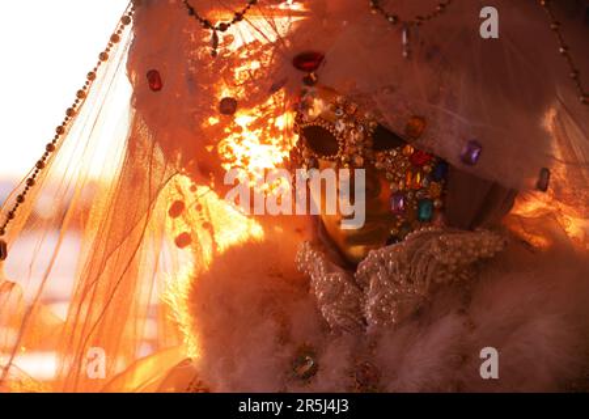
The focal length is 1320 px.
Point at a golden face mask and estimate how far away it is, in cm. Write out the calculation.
Location: (382, 166)
Edges: (304, 92), (419, 228)
Span in the image = √((419 - 304)² + (228 - 92)²) = 178 px
Real span ≈ 18.5 cm
Depth = focal length × real span / span in the image = 1320 × 18.5 / 178 = 137.2 cm
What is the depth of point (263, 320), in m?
1.402
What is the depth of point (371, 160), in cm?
137.0
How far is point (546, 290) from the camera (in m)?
1.278
